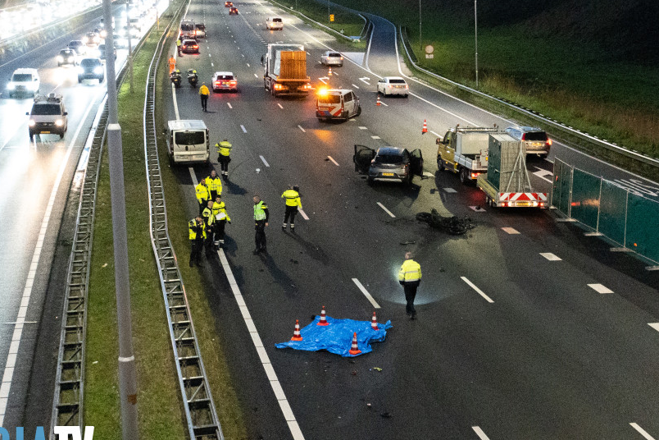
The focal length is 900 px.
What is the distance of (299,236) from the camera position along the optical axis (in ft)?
90.0

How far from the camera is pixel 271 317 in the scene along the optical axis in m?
20.5

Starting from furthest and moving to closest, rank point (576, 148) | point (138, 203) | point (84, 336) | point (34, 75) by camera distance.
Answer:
1. point (34, 75)
2. point (576, 148)
3. point (138, 203)
4. point (84, 336)

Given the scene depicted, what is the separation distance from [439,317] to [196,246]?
24.0ft

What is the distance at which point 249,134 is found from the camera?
4423cm

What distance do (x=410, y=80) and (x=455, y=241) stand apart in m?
40.4

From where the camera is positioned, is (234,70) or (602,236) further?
(234,70)

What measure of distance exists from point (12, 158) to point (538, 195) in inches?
884

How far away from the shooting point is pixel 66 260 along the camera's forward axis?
24.7 meters

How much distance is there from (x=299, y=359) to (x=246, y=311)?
10.4 ft

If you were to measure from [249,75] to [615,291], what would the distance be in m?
47.9

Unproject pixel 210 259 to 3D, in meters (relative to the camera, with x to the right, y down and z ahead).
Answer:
(-3.26, 1.09, 24.94)

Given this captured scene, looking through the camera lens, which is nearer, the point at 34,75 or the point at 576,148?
the point at 576,148

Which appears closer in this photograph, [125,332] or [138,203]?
[125,332]

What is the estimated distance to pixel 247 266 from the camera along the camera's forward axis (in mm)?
24368

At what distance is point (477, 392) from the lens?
16476mm

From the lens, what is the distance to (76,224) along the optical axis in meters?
26.6

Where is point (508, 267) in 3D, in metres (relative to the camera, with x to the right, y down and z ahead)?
(4.84, 1.27, 24.15)

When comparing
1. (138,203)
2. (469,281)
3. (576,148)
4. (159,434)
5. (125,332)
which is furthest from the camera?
(576,148)

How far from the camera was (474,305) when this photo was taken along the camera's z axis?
2115 centimetres

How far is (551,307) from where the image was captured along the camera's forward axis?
68.7 feet

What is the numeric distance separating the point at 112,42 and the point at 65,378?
719 cm

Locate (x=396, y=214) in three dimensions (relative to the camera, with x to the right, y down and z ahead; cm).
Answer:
(222, -18, 2986)
